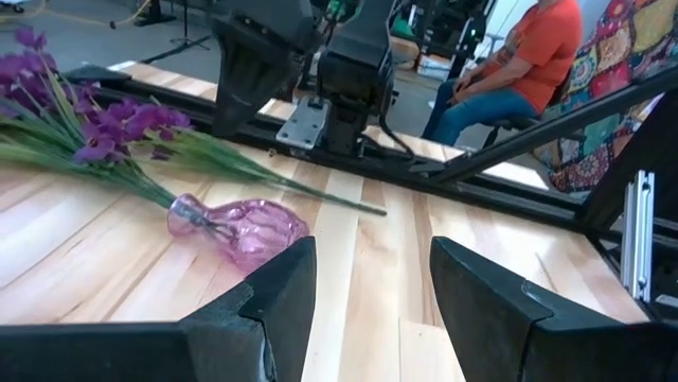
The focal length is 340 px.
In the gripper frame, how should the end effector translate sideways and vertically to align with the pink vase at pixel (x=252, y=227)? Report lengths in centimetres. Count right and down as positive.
-8.6, 6.9
